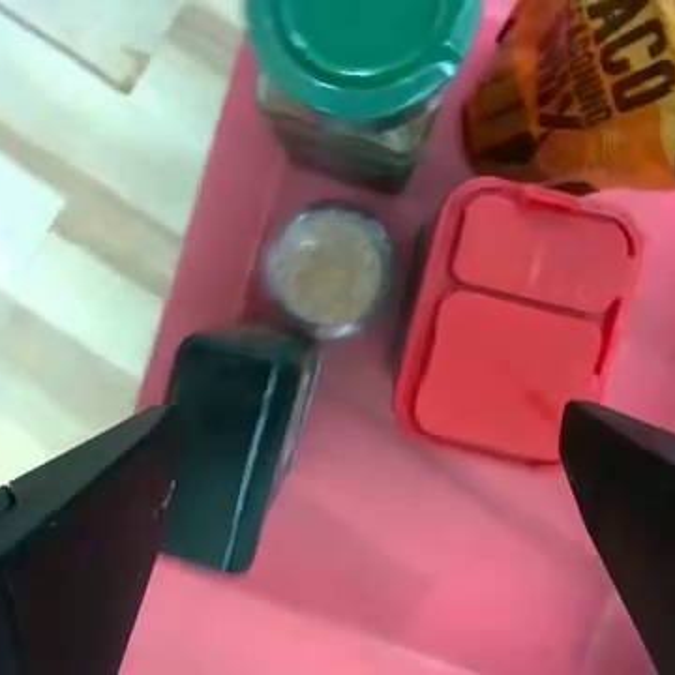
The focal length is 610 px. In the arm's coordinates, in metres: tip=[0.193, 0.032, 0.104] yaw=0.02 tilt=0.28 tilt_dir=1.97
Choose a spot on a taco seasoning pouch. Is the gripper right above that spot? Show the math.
Taco seasoning pouch: at (632, 96)
Spot straight below the gripper: (388, 393)
Error right in the image ≈ 0.056 m
Error up in the image ≈ 0.072 m
Image right, in the arm's axes = (cos(yaw), sin(yaw)) = (cos(0.02), sin(0.02)) = (1.000, 0.020)
Image up, in the arm's axes = (-sin(yaw), cos(yaw)) = (-0.020, 1.000)
Move = error right · image right + error up · image up = 0.056 · (1.000, 0.020) + 0.072 · (-0.020, 1.000) = (0.055, 0.073) m
Target = tip + move = (0.193, 0.032) + (0.055, 0.073) = (0.248, 0.105) m
Distance to move = √(0.055² + 0.073²) = 0.091 m
Lined up (within 0.02 m)? 0.091 ≥ 0.02, so no
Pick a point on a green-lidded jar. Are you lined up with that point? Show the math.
Green-lidded jar: at (360, 57)
Spot straight below the gripper: (388, 393)
Error right in the image ≈ -0.006 m
Error up in the image ≈ 0.069 m
Image right, in the arm's axes = (cos(yaw), sin(yaw)) = (cos(0.02), sin(0.02)) = (1.000, 0.020)
Image up, in the arm's axes = (-sin(yaw), cos(yaw)) = (-0.020, 1.000)
Move = error right · image right + error up · image up = -0.006 · (1.000, 0.020) + 0.069 · (-0.020, 1.000) = (-0.007, 0.069) m
Target = tip + move = (0.193, 0.032) + (-0.007, 0.069) = (0.186, 0.101) m
Distance to move = √((-0.007)² + 0.069²) = 0.069 m
Lined up (within 0.02 m)? 0.069 ≥ 0.02, so no
